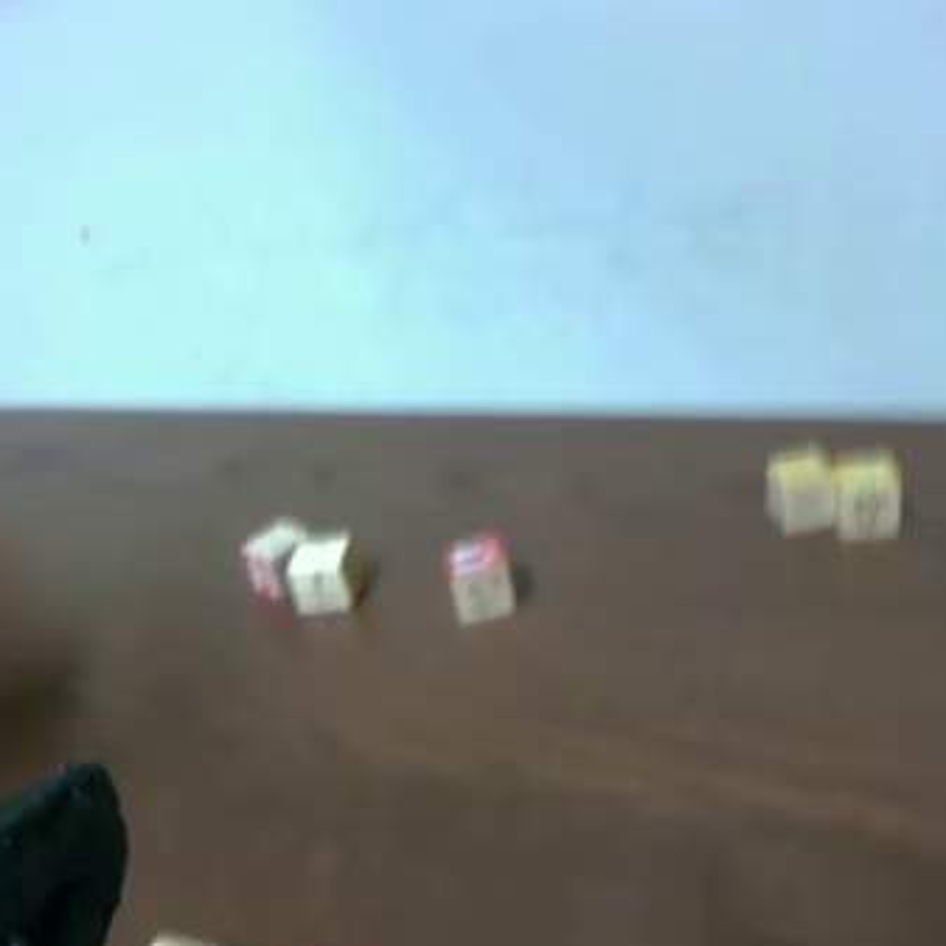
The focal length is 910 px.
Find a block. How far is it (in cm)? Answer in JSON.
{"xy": [484, 590], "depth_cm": 46.8}
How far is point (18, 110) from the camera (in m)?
0.716
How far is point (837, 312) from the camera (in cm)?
56.1
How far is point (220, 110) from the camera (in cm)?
64.9
